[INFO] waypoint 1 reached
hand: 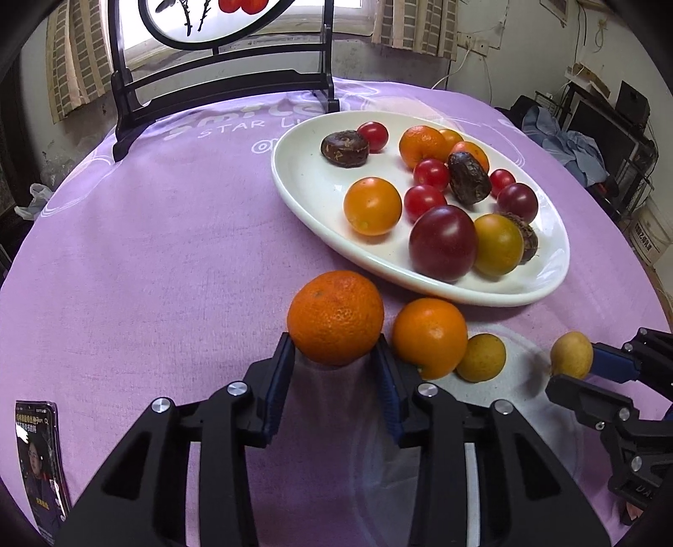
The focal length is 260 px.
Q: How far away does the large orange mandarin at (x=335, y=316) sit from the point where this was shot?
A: About 0.099 m.
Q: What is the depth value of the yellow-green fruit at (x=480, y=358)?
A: About 0.105 m.
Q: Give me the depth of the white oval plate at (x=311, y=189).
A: About 0.186 m.
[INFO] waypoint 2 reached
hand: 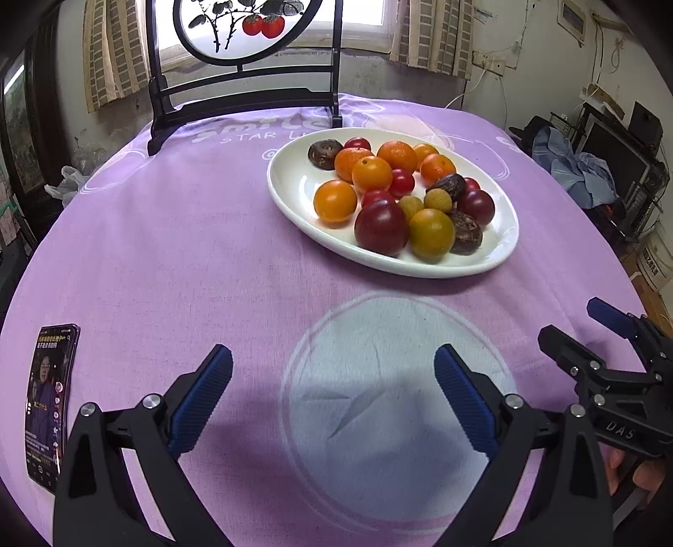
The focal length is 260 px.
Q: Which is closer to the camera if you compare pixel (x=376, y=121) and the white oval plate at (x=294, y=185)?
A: The white oval plate at (x=294, y=185).
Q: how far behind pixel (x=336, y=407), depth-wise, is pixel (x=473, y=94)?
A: About 0.703 m.
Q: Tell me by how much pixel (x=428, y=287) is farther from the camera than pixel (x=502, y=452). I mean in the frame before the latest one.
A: About 0.060 m.
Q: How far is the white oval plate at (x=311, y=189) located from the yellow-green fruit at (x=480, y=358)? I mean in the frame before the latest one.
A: About 0.158 m.
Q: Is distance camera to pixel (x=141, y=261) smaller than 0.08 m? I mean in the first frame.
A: No.
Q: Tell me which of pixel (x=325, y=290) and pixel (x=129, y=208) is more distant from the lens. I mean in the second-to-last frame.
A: Pixel (x=129, y=208).
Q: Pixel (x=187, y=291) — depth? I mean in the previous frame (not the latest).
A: About 0.139 m.
